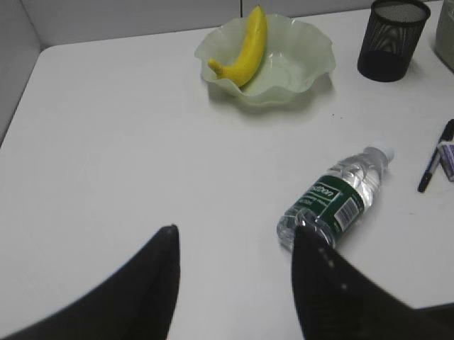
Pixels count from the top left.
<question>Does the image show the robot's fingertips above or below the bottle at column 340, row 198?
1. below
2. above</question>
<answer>1.</answer>
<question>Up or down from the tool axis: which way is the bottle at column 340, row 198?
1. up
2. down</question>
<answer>2.</answer>
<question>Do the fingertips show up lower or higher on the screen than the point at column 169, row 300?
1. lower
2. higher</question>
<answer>2.</answer>
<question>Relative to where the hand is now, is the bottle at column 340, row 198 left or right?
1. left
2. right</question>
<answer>2.</answer>
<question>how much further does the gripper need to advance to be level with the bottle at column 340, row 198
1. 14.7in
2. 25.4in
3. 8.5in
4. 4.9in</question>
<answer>3.</answer>
